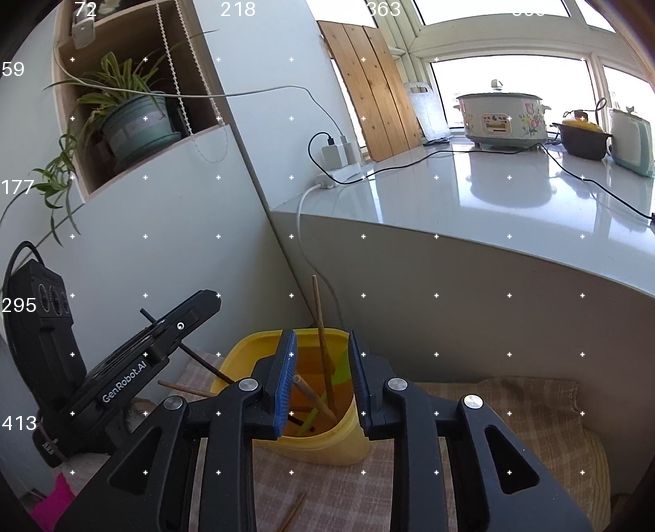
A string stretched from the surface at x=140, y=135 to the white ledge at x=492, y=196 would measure 55 centimetres.
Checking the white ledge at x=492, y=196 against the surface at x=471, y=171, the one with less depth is the white ledge at x=492, y=196.
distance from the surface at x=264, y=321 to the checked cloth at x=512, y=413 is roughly 51 centimetres
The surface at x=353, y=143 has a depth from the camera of 50 centimetres.
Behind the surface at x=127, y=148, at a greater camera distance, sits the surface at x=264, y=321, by 26 centimetres.
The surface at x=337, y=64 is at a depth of 47 centimetres.
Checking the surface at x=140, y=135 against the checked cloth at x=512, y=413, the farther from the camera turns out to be the surface at x=140, y=135.
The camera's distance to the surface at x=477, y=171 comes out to 37 centimetres.
